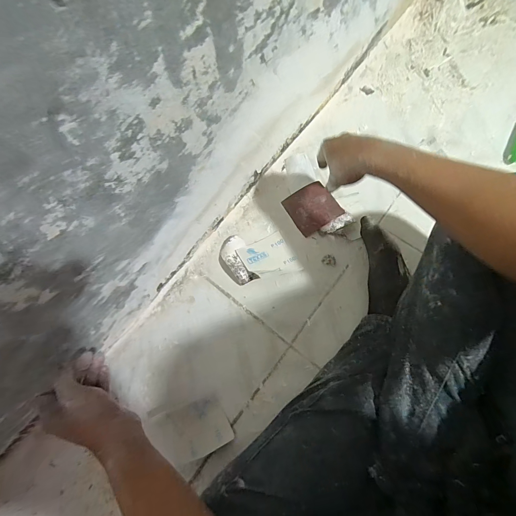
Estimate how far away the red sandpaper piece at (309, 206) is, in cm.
62.2
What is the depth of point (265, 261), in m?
0.577
